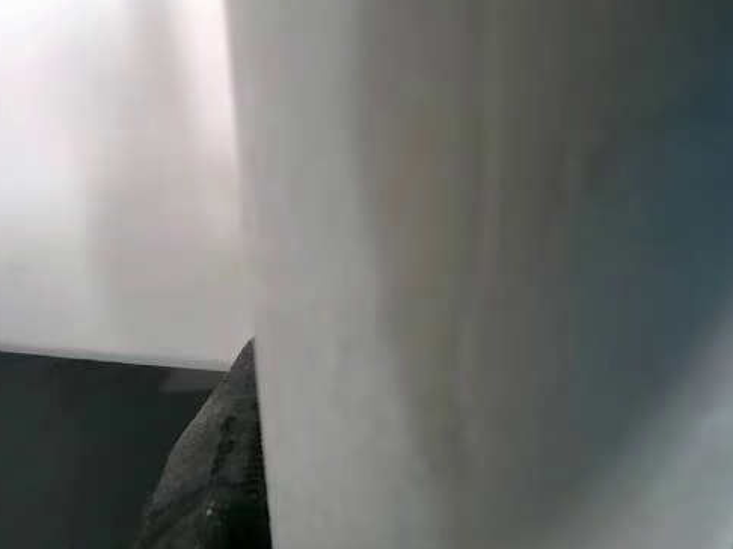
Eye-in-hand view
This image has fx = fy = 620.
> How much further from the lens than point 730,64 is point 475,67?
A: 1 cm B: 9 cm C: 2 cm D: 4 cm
C: 2 cm
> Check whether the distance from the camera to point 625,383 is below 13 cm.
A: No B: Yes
B: Yes
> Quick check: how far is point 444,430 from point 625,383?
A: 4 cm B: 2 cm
B: 2 cm
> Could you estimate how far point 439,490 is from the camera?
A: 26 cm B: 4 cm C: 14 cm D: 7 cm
D: 7 cm
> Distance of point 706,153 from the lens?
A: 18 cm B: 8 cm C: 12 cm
B: 8 cm
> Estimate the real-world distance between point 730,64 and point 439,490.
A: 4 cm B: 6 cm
B: 6 cm
